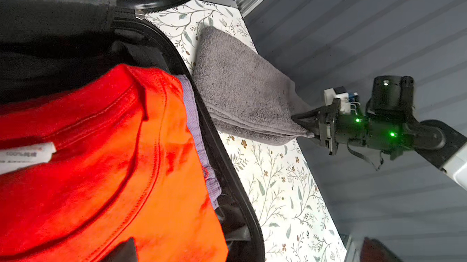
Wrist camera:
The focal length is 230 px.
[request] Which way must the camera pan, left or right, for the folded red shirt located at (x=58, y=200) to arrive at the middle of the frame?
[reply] left
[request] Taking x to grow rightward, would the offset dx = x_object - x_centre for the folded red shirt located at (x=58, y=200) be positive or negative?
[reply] negative
